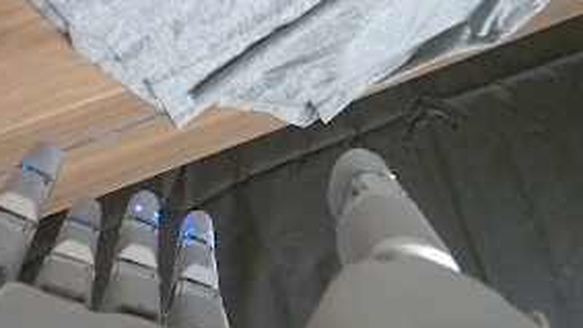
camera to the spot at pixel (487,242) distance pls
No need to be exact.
74 centimetres
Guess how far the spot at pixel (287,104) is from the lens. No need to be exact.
51 centimetres
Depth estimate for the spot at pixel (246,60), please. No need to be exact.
33 centimetres
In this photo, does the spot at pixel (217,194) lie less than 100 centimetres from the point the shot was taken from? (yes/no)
Yes
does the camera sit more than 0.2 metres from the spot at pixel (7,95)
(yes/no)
Yes
